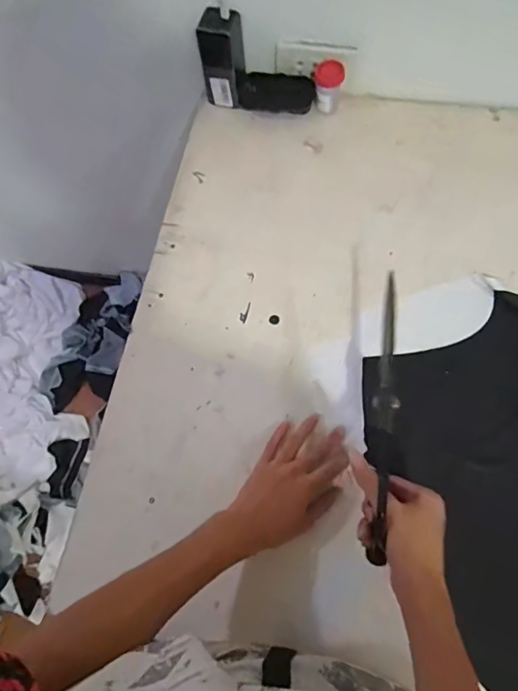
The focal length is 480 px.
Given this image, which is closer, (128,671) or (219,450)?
(128,671)

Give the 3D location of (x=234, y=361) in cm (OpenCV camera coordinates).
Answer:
(-3.2, 2.1, 63.3)

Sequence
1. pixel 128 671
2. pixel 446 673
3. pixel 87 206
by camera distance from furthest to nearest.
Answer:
pixel 87 206
pixel 446 673
pixel 128 671

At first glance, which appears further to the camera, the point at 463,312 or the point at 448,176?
the point at 448,176

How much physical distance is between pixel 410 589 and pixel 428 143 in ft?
2.089

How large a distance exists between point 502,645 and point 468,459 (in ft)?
0.613

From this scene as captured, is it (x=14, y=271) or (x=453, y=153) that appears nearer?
(x=453, y=153)

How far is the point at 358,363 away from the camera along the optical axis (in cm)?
61.6

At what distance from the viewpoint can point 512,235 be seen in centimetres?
69.3

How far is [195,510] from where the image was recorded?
559 mm

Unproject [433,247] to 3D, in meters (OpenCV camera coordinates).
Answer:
(0.247, -0.139, 0.689)

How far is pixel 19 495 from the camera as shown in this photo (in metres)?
1.373

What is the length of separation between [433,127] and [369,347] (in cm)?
39.4

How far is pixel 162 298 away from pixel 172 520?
29.0 centimetres

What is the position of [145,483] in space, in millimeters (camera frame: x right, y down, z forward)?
(-136, 165, 578)

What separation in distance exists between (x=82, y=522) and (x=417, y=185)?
2.130ft

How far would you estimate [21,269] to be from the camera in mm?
1634

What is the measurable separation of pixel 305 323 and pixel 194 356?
0.504ft

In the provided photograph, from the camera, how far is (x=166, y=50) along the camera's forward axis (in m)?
1.357

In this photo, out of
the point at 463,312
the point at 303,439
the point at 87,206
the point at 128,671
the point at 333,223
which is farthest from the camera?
the point at 87,206

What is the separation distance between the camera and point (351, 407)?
0.596 meters

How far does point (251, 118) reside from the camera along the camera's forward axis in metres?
0.798

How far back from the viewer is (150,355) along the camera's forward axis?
0.643 m
